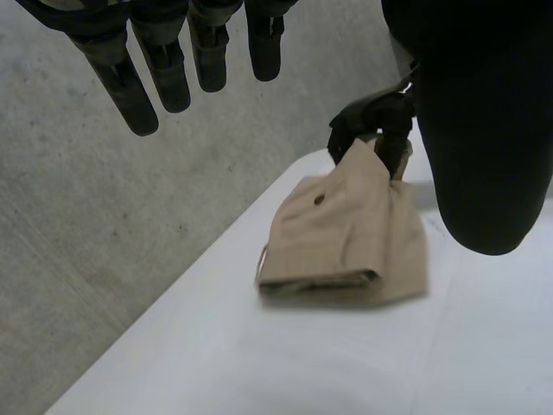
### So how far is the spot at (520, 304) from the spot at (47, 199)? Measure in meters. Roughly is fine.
0.66 m

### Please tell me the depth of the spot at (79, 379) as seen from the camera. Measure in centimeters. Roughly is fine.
56 cm

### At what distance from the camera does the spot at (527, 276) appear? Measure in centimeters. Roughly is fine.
28 cm

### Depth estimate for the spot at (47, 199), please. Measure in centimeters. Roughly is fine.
57 cm

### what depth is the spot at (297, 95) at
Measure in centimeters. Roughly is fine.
105 cm

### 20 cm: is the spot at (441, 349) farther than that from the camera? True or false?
true

